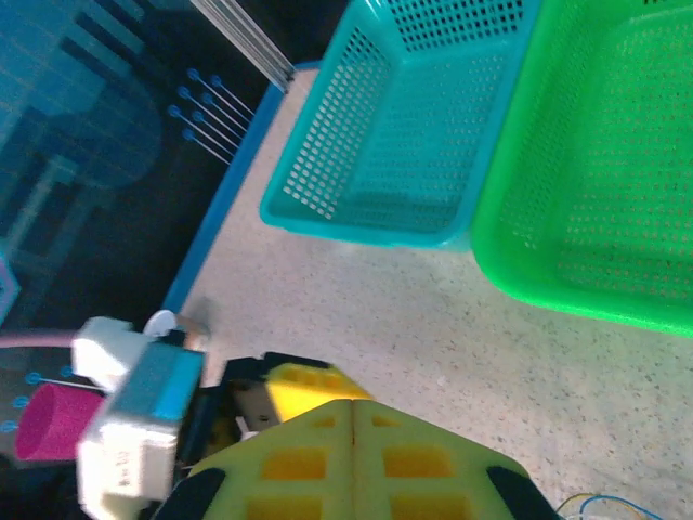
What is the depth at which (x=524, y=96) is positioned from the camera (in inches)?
14.22

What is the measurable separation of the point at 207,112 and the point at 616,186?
639mm

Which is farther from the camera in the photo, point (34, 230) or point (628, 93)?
point (34, 230)

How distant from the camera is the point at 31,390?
0.621 metres

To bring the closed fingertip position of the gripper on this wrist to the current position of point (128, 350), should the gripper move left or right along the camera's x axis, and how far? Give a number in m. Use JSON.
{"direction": "left", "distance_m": 0.087}

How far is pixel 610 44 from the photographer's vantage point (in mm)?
435

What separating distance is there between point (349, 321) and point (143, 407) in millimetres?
363

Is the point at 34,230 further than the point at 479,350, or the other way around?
the point at 34,230

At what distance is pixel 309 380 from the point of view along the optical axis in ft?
0.770

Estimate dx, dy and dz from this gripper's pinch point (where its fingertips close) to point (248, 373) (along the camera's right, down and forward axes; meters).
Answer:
(-0.056, 0.025, 0.140)

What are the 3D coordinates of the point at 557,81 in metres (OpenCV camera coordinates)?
(0.195, -0.170, 0.391)

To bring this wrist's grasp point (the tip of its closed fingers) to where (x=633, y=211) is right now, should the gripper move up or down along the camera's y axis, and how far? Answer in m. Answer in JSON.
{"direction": "up", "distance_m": 0.080}

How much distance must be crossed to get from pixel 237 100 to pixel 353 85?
30.7cm

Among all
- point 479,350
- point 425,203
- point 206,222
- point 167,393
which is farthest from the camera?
point 206,222

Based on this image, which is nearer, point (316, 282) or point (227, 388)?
point (227, 388)

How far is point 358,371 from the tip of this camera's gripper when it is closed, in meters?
0.379

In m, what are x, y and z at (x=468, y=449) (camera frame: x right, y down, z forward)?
(0.020, 0.030, 0.069)

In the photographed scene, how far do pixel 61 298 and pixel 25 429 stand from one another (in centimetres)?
20.2

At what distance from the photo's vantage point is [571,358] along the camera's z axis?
0.353 meters

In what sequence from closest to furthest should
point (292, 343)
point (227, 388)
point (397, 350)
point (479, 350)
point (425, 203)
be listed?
point (227, 388) < point (479, 350) < point (397, 350) < point (425, 203) < point (292, 343)

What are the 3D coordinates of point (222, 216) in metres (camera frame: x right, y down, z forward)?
(-0.220, -0.085, 0.744)

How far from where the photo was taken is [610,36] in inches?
17.23

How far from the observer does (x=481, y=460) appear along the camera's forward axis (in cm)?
6.5

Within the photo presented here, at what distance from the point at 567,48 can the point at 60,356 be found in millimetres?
774

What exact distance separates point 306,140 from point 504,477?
1.653ft

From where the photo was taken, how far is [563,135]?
0.409 meters

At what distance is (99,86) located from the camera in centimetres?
61.0
